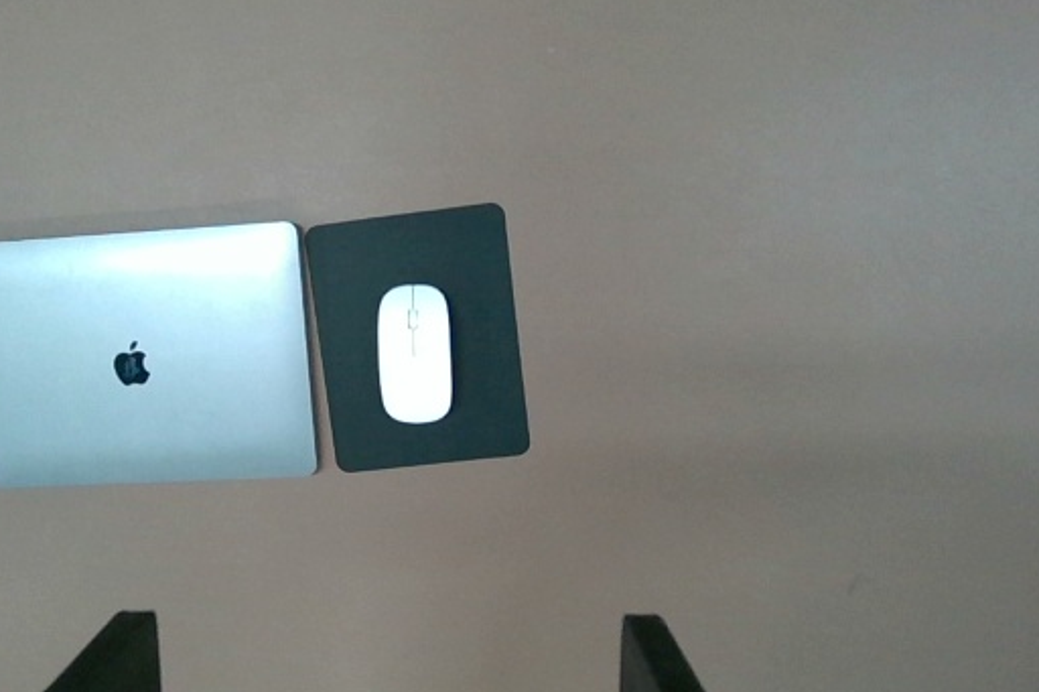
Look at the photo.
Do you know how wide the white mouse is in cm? 5.7 cm
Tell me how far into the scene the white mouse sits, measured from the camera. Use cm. That's 63.1 cm.
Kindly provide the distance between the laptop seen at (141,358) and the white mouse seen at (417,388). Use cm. Close to 23.4 cm.
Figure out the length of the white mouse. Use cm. Estimated 11.1 cm.
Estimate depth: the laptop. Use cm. 65.7 cm from the camera.
